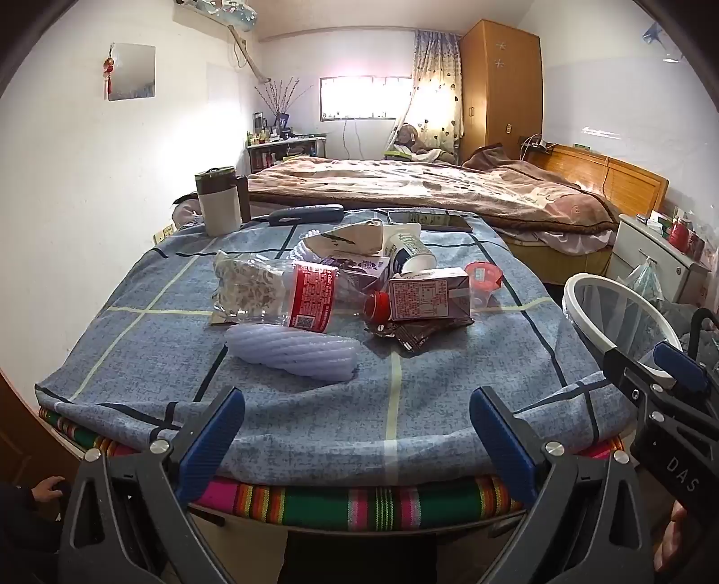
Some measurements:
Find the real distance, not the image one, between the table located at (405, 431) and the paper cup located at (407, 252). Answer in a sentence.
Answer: That's roughly 0.192 meters.
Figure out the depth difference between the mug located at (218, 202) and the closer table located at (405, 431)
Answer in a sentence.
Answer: It's 0.277 meters farther away.
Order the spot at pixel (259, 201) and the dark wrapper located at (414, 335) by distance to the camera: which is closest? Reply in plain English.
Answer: The dark wrapper located at (414, 335), by the look of it.
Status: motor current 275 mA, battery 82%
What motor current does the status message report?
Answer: The reported motor current is 275 mA.
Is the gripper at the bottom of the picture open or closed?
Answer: The gripper is open, with its two jaws wide apart.
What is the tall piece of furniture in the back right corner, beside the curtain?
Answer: It is a wooden wardrobe.
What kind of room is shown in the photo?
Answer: A bedroom
